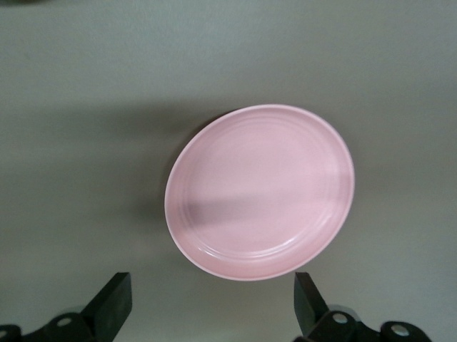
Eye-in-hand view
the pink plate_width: 193 mm
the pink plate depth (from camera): 299 mm
